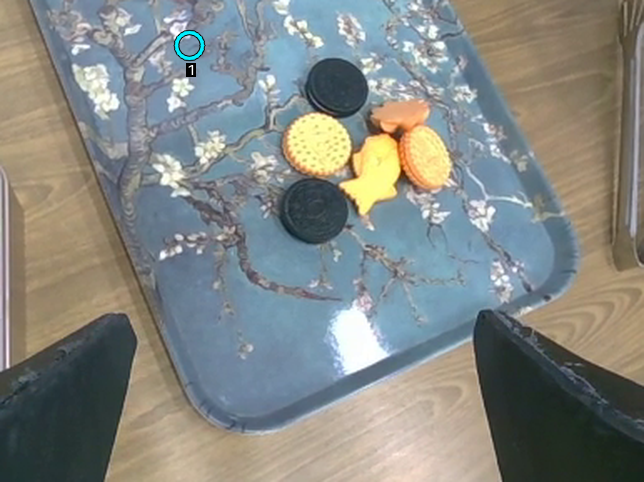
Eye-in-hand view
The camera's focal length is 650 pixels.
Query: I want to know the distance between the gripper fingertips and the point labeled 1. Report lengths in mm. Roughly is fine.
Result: 377
